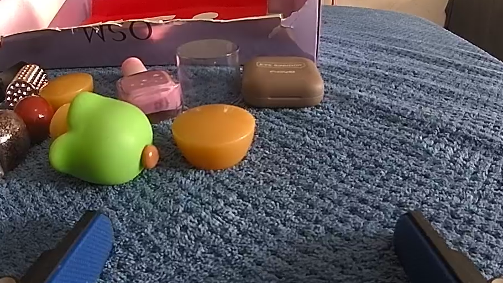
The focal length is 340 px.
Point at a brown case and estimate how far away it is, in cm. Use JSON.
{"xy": [275, 82], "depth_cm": 19.3}
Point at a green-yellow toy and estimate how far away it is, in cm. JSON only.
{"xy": [106, 145], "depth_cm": 12.2}
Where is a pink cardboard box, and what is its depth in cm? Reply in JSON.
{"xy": [24, 25], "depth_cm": 31.0}
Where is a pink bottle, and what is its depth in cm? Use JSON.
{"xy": [146, 90], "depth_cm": 18.1}
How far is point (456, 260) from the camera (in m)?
0.071
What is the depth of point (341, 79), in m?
0.236
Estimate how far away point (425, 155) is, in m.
0.153
